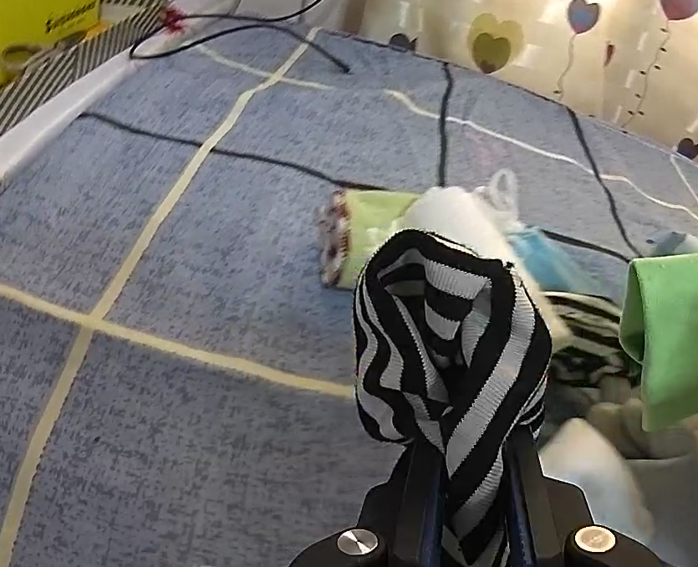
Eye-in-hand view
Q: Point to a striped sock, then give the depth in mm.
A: column 451, row 352, 106 millimetres
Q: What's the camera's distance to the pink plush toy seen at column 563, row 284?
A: There isn't a pink plush toy in this view.
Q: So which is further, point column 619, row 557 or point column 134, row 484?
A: Farther: point column 134, row 484
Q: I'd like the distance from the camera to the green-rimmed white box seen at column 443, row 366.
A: There isn't a green-rimmed white box in this view.
